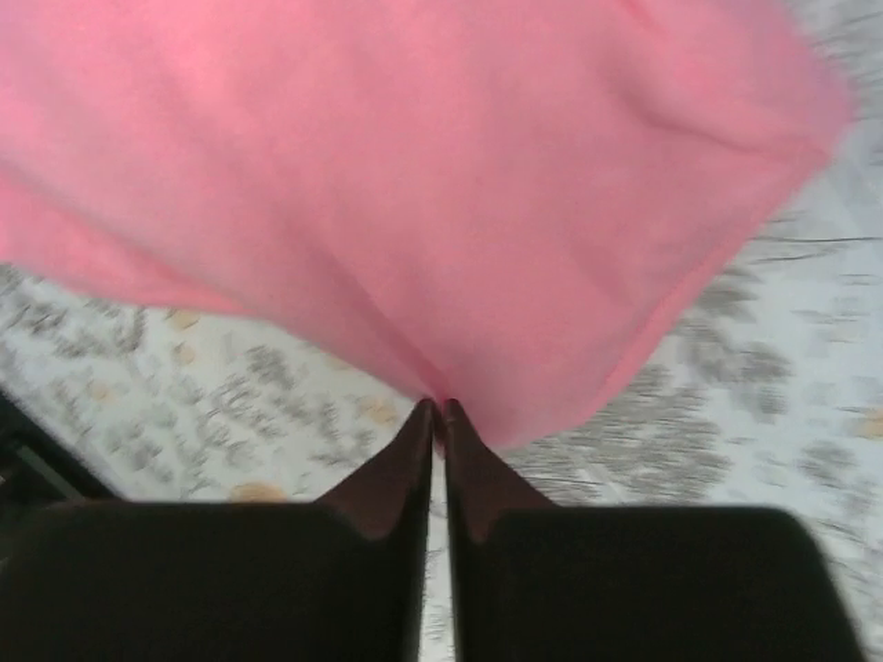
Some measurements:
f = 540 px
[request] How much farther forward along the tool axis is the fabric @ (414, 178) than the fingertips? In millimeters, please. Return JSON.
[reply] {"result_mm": 73}
